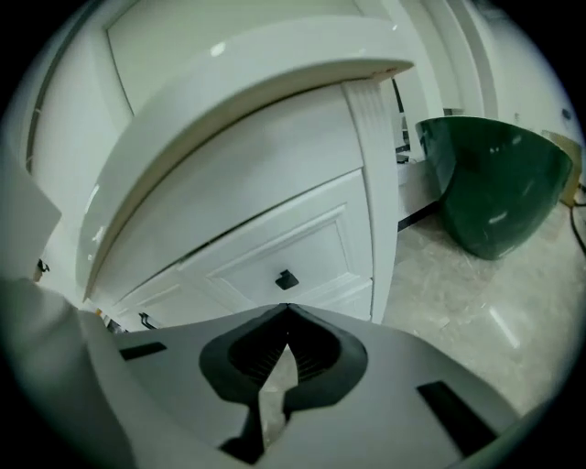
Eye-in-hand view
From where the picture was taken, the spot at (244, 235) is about 6.6 inches away.
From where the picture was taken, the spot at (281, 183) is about 5.6 inches away.
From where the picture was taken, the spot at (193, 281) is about 7.8 inches away.
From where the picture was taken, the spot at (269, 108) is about 3.9 inches away.
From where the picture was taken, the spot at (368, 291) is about 11.8 inches away.
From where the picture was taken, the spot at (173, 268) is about 7.1 inches away.
